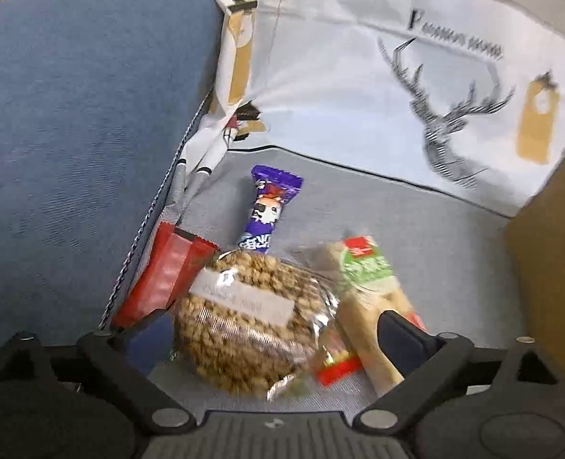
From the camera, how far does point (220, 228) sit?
0.859 feet

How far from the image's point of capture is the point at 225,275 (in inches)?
6.98

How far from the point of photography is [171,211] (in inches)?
9.69

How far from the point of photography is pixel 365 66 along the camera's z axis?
384 mm

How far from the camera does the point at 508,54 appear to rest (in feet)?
1.146

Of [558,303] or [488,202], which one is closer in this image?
[558,303]

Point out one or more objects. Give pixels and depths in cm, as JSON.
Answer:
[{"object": "purple bar", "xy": [270, 207], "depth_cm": 24.6}, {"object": "green label", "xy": [363, 288], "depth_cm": 21.0}, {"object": "deer-print cloth wall", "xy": [382, 69], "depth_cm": 38.4}, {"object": "blue cushion", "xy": [48, 126], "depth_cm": 11.3}, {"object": "red packet", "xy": [167, 278], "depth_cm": 21.3}, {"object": "small red candy", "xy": [337, 364], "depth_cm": 19.8}]

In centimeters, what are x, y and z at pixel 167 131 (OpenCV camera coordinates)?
(-7.9, -6.8, 22.9)

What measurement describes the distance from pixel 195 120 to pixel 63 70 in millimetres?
177

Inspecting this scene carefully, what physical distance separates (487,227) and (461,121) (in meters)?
0.168

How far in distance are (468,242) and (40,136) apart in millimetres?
321

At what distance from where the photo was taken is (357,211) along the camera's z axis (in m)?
0.291

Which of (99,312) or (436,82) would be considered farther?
(436,82)

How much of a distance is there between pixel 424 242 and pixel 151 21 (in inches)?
10.56

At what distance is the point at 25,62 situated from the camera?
0.111 m

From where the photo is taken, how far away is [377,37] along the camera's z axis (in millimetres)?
372

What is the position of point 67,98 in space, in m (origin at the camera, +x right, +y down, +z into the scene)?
(-0.092, -0.056, 0.124)

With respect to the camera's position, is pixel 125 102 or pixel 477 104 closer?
pixel 125 102
